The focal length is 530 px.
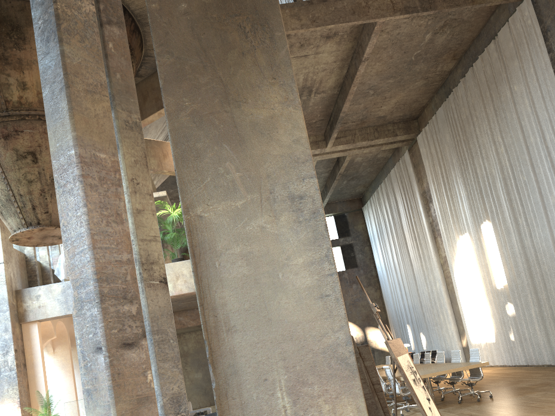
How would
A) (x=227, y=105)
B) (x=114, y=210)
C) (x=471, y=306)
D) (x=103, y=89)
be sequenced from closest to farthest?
(x=114, y=210) → (x=103, y=89) → (x=227, y=105) → (x=471, y=306)

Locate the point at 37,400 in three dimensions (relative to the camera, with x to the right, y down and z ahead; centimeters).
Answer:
(-493, 393, 1028)

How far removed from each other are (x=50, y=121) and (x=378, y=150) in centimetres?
1849

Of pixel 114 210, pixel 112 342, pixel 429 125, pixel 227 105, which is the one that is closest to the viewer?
pixel 112 342

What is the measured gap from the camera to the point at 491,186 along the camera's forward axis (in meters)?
15.4

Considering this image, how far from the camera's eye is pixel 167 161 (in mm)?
10867

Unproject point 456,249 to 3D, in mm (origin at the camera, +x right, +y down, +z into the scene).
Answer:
(6165, 1439, 18179)

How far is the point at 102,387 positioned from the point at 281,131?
2400mm

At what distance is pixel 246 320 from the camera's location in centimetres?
387

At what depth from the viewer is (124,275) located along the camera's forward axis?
3.29 meters

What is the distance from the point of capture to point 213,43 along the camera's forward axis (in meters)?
4.53

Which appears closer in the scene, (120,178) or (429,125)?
(120,178)

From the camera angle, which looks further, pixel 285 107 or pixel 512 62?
pixel 512 62

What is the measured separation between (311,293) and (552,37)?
1135 centimetres

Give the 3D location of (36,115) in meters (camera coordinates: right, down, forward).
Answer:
(-2.82, -1.08, 6.30)

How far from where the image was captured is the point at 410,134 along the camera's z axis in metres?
20.3

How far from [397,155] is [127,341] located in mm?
20958

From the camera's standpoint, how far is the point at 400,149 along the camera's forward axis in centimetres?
2249

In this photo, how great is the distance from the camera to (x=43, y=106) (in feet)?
20.8

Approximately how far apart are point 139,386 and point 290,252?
1542 mm

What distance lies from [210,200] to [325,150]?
53.3ft

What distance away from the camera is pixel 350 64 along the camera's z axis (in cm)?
1557

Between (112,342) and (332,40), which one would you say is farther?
(332,40)
